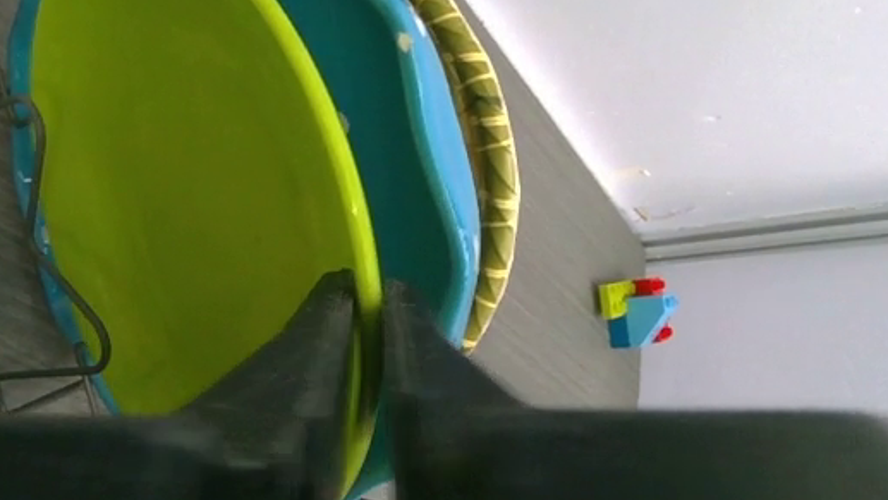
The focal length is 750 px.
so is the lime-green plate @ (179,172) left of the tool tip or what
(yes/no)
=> Yes.
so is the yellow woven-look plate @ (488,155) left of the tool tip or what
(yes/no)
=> No.
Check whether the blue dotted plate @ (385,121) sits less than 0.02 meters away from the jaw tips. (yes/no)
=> No.
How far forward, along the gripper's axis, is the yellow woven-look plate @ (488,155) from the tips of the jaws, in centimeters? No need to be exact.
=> 6 centimeters.
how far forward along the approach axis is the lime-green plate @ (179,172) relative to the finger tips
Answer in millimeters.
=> 42 millimeters.
